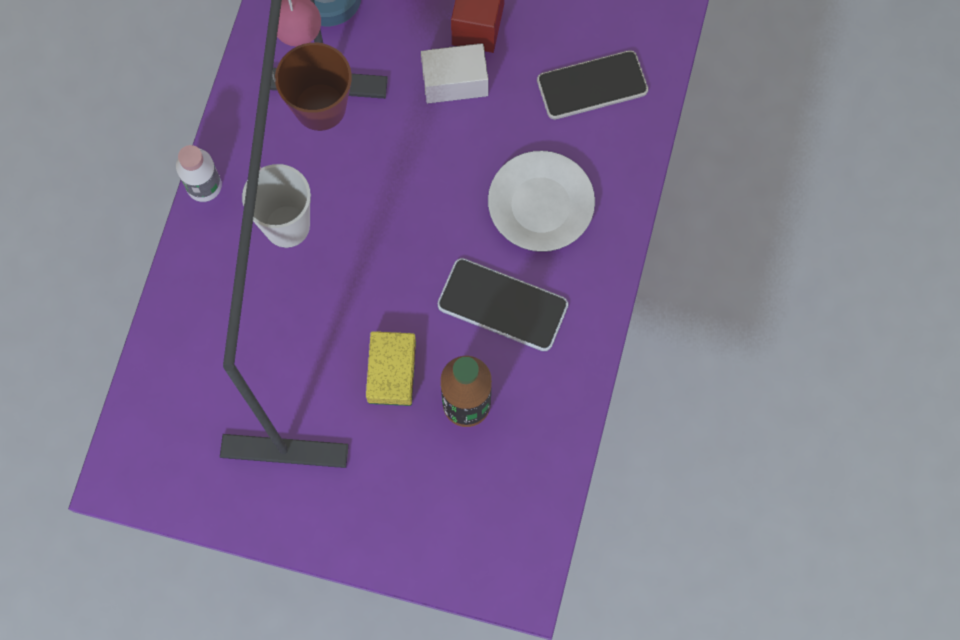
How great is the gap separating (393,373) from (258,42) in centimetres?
51.7

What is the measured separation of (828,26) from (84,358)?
5.135 ft

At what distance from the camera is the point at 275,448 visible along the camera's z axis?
6.150ft

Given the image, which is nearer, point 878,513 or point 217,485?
point 217,485

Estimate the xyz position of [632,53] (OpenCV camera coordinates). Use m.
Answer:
(0.208, -0.364, 2.030)

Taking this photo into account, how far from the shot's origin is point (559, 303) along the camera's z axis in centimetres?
193.2

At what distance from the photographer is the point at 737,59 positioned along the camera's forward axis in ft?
9.52

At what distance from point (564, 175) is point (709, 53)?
103.8 centimetres

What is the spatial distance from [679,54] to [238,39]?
60.6 centimetres

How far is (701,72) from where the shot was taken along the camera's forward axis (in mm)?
2893

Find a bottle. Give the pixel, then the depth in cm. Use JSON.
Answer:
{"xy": [198, 173], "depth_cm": 190.2}

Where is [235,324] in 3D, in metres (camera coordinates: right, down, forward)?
(-0.241, 0.004, 1.464)

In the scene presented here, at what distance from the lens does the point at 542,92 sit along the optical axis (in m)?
2.01

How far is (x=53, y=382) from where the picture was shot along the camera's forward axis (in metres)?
2.72

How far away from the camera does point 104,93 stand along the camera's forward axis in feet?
9.44

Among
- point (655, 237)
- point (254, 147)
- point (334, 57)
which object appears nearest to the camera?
point (254, 147)

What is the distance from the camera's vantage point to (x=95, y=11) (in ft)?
9.60

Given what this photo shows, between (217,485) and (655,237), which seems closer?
(217,485)
